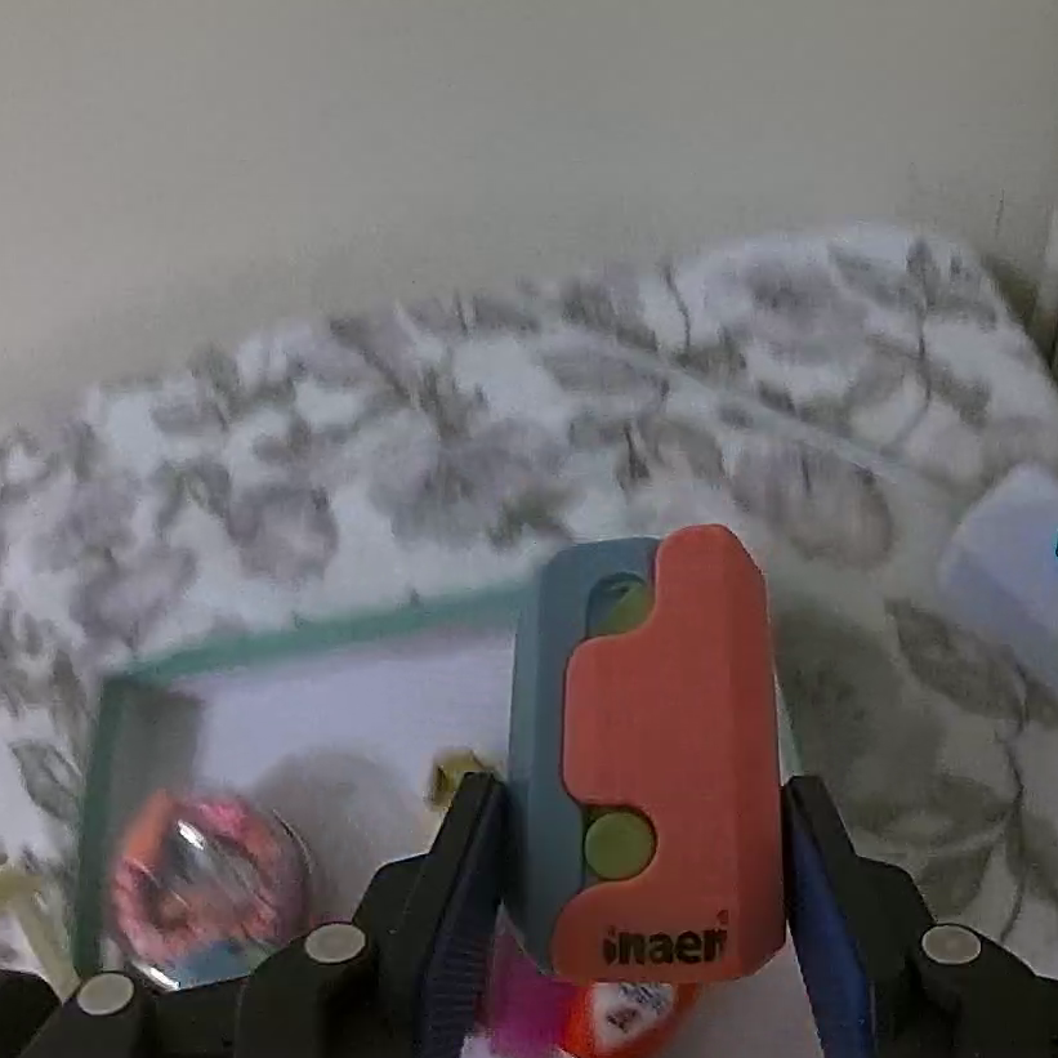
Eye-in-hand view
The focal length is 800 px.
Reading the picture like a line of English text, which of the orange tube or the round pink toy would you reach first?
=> The round pink toy
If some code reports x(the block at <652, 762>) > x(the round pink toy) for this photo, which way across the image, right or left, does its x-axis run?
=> Right
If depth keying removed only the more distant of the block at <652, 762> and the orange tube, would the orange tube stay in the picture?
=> No
